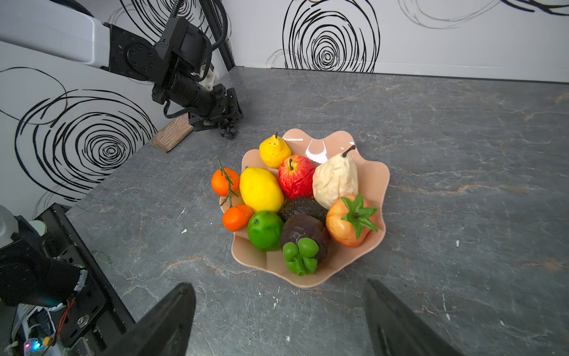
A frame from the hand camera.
Operator: Which is it for the green calyx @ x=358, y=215 to reach the fruit bowl @ x=317, y=150: farther from the camera, or closer to it?
Robot: farther
Operator: Given the location of the big lemon @ x=261, y=193, what camera-frame translation (left/right, up/down, forward/back) would bring the fruit bowl @ x=317, y=150 to it?
Robot: 0.097 m left, then 0.070 m down, then 0.074 m back
Operator: Compared to the green calyx, is the big lemon more to the left or to the right in this photo?
Robot: left
Operator: Does the small yellow fruit @ x=273, y=149 need to move down or up in the image so that it reaches the avocado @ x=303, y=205?
Robot: down
